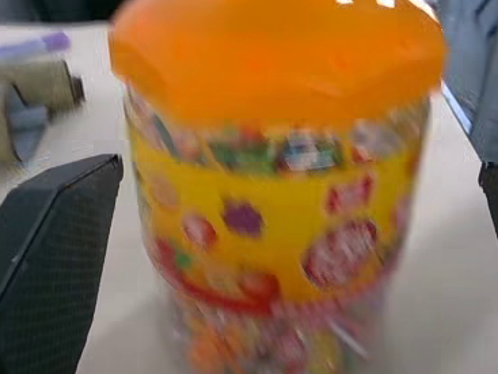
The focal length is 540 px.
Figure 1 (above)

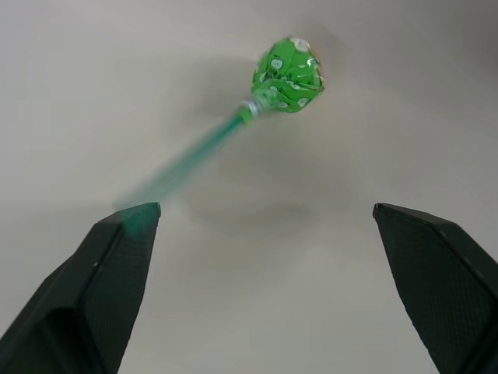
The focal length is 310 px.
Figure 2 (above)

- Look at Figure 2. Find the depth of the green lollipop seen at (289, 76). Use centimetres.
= 11.6
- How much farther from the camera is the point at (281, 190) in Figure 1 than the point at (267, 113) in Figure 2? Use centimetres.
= 5.2
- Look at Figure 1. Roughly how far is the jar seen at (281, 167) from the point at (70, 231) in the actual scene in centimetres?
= 10.8
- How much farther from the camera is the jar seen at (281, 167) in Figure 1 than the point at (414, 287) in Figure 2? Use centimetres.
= 9.9
